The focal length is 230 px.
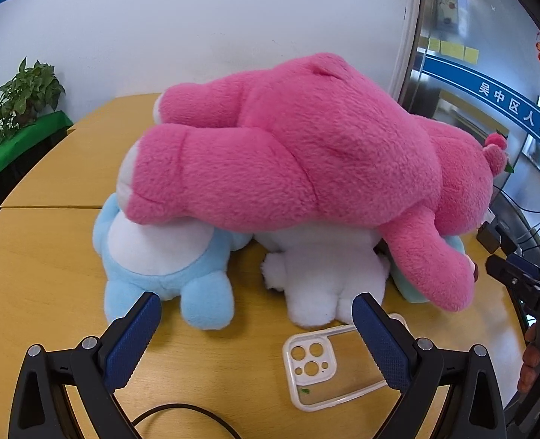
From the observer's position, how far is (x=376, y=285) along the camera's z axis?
0.786ft

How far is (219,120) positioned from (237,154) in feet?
0.23

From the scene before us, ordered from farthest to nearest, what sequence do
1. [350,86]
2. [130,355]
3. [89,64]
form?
[89,64], [350,86], [130,355]

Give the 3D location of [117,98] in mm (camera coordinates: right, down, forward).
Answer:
(-688, -566, 790)

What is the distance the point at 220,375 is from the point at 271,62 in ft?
3.42

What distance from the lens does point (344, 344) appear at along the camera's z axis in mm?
233

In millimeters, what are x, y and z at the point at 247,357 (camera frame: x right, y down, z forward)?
(-21, 142, 210)

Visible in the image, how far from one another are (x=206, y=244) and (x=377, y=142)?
0.547 feet

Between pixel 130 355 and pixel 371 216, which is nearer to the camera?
pixel 130 355

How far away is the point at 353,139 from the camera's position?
0.13 metres

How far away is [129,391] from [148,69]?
111.2 centimetres

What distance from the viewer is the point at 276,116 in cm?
15.4

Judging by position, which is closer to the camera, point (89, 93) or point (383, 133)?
point (383, 133)

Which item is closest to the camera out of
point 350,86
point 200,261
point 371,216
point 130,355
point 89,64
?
point 130,355

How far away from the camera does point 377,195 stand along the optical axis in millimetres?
154

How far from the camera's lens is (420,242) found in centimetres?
18.4

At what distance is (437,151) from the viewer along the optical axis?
179 mm

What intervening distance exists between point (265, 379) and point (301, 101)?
0.813 ft

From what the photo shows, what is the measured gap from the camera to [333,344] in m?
0.23

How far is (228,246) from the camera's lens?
0.785 feet

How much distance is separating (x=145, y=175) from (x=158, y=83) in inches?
38.80

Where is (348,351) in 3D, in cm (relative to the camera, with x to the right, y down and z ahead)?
(9.3, 15.2, 22.8)

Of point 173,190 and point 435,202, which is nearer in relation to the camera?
point 173,190
